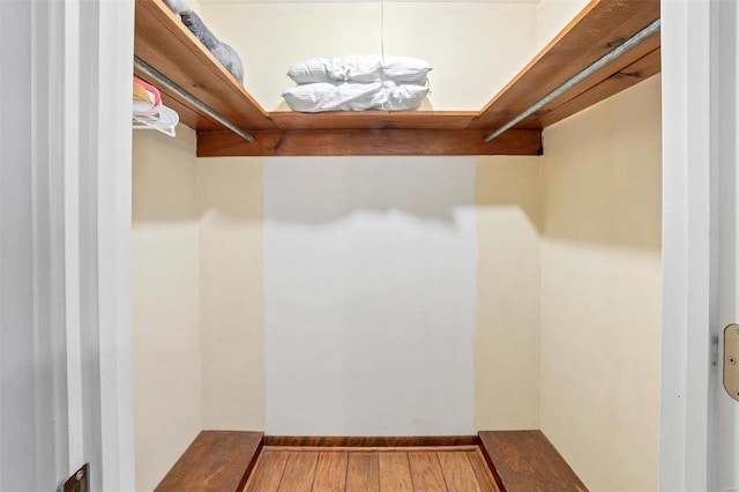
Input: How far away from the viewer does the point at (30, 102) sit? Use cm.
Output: Estimated at 77 cm.
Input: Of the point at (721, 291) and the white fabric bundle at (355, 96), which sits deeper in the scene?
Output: the white fabric bundle at (355, 96)
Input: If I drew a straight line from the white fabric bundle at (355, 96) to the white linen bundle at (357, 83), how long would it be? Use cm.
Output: They're about 8 cm apart.
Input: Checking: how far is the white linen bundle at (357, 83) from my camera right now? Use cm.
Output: Approximately 220 cm.
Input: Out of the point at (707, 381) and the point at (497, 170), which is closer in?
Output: The point at (707, 381), by the look of it.
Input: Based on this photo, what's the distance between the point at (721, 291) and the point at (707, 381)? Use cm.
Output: Roughly 17 cm.
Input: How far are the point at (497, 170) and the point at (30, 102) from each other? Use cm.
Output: Looks like 225 cm.
